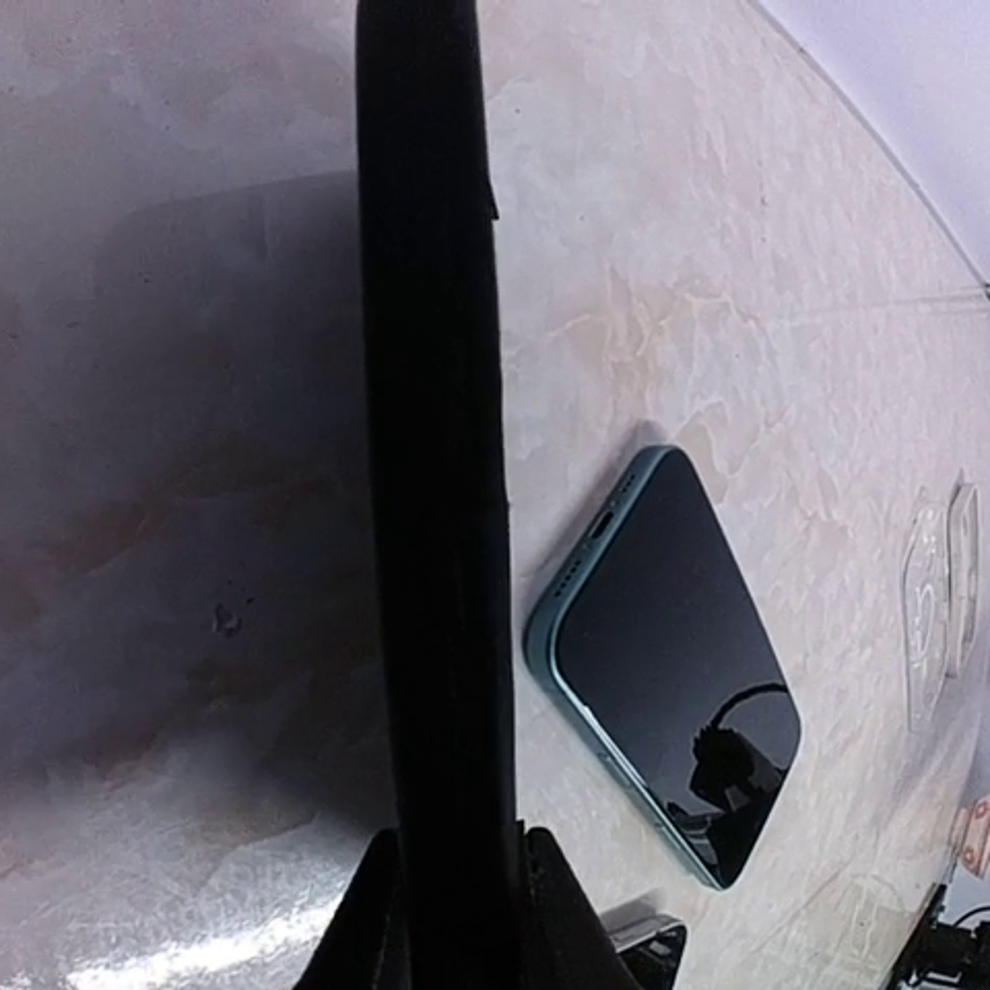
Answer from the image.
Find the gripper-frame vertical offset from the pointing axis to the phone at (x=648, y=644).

2.0 cm down.

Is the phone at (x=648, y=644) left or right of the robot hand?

Right.

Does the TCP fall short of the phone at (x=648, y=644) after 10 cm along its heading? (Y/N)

N.

